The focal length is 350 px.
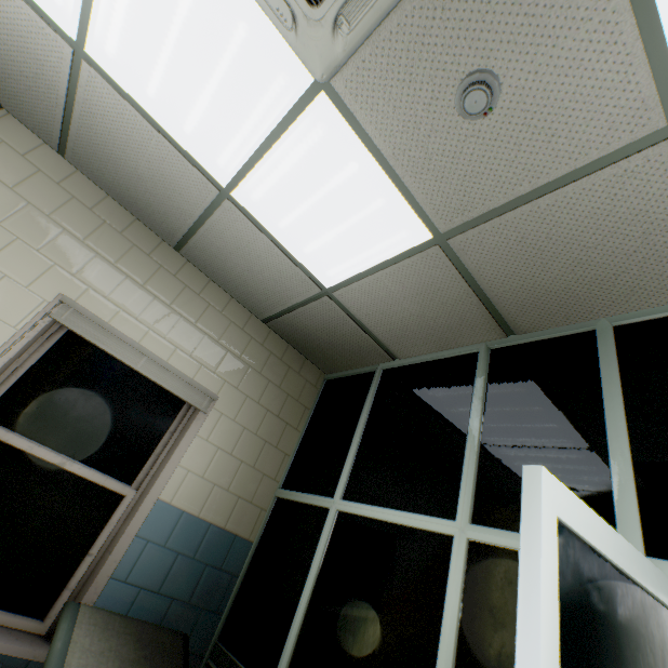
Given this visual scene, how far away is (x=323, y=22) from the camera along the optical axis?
1.34 meters

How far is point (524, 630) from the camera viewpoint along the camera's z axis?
72 cm

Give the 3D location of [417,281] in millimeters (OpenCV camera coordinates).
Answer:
(557, -352, 2308)

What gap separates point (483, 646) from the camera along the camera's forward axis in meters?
1.52

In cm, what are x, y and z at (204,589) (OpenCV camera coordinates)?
(-96, 190, 259)

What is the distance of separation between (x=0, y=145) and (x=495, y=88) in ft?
10.2

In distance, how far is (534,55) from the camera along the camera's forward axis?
4.15 ft

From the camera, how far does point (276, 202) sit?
2.20 meters

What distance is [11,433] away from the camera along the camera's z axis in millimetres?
2147

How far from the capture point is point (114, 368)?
2.65m

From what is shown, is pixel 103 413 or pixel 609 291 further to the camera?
pixel 103 413

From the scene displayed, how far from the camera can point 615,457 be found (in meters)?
1.59

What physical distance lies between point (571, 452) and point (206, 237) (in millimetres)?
2734

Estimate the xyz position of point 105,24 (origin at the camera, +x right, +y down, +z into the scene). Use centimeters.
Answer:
(-114, -155, 169)

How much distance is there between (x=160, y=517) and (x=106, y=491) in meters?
0.42

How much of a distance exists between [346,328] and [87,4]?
2.44m

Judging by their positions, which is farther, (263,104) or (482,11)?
(263,104)

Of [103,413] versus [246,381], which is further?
[246,381]

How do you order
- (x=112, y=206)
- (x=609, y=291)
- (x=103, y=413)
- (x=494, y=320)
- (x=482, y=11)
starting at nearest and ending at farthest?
1. (x=482, y=11)
2. (x=609, y=291)
3. (x=494, y=320)
4. (x=103, y=413)
5. (x=112, y=206)

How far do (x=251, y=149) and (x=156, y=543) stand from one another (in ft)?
8.84

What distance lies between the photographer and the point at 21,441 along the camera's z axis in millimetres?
2169

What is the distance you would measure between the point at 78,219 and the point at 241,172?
1.41m

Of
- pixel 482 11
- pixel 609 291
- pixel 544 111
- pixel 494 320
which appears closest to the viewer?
pixel 482 11
